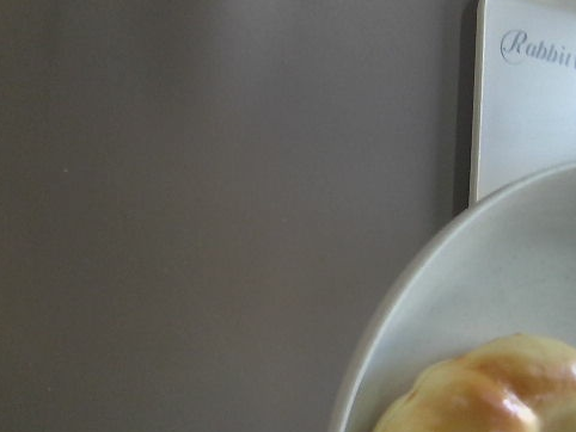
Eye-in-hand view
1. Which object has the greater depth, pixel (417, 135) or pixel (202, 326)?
pixel (417, 135)
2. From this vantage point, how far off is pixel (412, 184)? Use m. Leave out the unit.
0.416
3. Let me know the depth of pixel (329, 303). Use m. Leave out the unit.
0.383
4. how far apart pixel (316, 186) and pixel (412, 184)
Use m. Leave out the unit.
0.081
